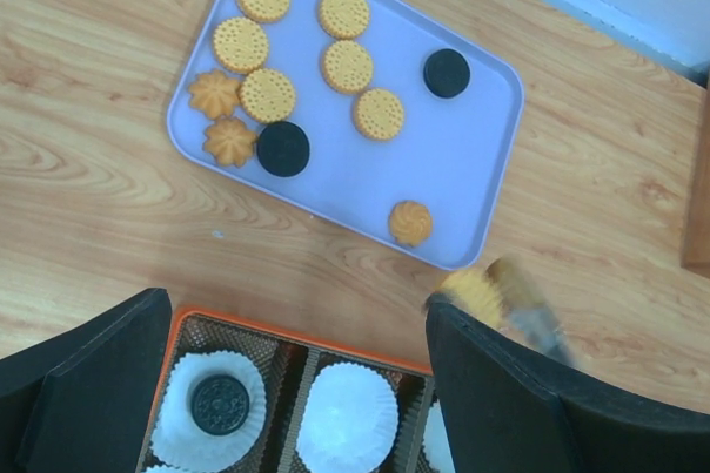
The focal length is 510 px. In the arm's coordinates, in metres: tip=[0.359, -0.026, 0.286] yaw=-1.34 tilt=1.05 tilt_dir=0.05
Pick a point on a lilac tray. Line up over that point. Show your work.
Lilac tray: pixel (440, 166)
Spot straight below the gripper: (205, 310)
Gap right in the image ≈ 0.219 m
Gap up in the image ≈ 0.142 m
Image right, in the arm's axes = (cos(yaw), sin(yaw)) = (cos(-1.34), sin(-1.34)) = (0.229, -0.973)
Image up, in the arm's axes = (-sin(yaw), cos(yaw)) = (0.973, 0.229)
Move = gap right × image right + gap up × image up = 0.219 × (0.229, -0.973) + 0.142 × (0.973, 0.229) = (0.188, -0.181) m
Goal = tip + move = (0.359, -0.026) + (0.188, -0.181) = (0.547, -0.207) m
Length of the move = √(0.188² + (-0.181)²) = 0.261 m
Already lined up (within 0.02 m)? 0.261 ≥ 0.02, so no
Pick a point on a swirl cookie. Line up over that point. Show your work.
Swirl cookie: pixel (408, 216)
Spot straight below the gripper: (205, 310)
Gap right in the image ≈ 0.183 m
Gap up in the image ≈ 0.089 m
Image right, in the arm's axes = (cos(yaw), sin(yaw)) = (cos(-1.34), sin(-1.34)) = (0.229, -0.973)
Image up, in the arm's axes = (-sin(yaw), cos(yaw)) = (0.973, 0.229)
Move = gap right × image right + gap up × image up = 0.183 × (0.229, -0.973) + 0.089 × (0.973, 0.229) = (0.129, -0.158) m
Goal = tip + move = (0.359, -0.026) + (0.129, -0.158) = (0.488, -0.184) m
Length of the move = √(0.129² + (-0.158)²) = 0.204 m
Already lined up (within 0.02 m)? 0.204 ≥ 0.02, so no
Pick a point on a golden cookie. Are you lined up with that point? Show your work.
Golden cookie: pixel (239, 36)
Spot straight below the gripper: (205, 310)
Gap right in the image ≈ 0.021 m
Gap up in the image ≈ 0.227 m
Image right, in the arm's axes = (cos(yaw), sin(yaw)) = (cos(-1.34), sin(-1.34)) = (0.229, -0.973)
Image up, in the arm's axes = (-sin(yaw), cos(yaw)) = (0.973, 0.229)
Move = gap right × image right + gap up × image up = 0.021 × (0.229, -0.973) + 0.227 × (0.973, 0.229) = (0.226, 0.032) m
Goal = tip + move = (0.359, -0.026) + (0.226, 0.032) = (0.585, 0.006) m
Length of the move = √(0.226² + 0.032²) = 0.228 m
Lined up (within 0.02 m)? 0.228 ≥ 0.02, so no
